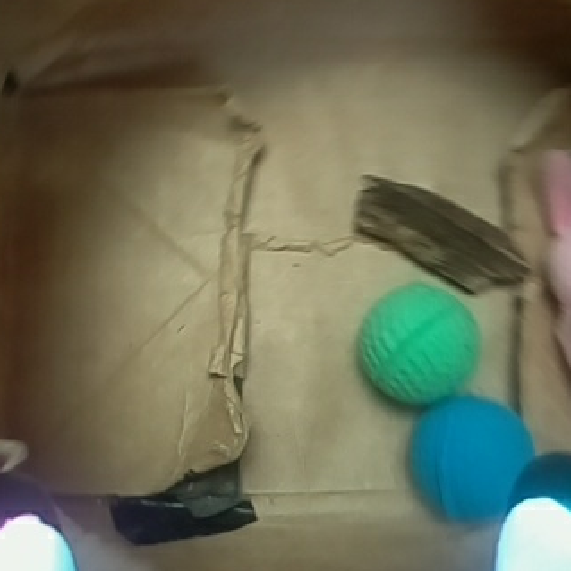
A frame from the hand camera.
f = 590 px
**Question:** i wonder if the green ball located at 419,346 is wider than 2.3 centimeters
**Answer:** yes

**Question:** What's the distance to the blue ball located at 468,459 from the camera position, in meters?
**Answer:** It's 0.185 meters away.

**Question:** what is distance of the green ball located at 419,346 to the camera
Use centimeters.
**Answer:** I'd estimate 18.6 centimeters.

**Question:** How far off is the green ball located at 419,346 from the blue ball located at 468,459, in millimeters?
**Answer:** About 39 millimeters apart.

